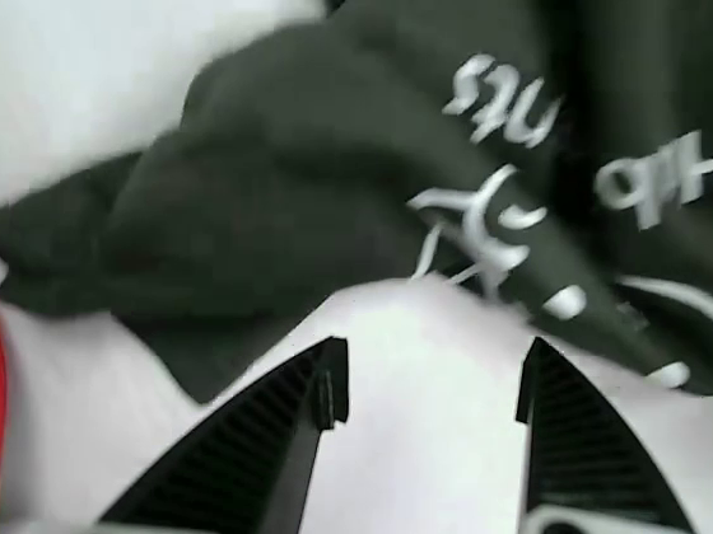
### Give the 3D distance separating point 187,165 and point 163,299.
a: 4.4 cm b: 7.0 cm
a

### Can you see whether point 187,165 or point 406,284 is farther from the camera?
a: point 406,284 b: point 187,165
a

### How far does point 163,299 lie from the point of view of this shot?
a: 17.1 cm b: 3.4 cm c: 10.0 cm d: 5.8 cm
a

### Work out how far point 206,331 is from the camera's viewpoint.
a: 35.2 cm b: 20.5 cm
b

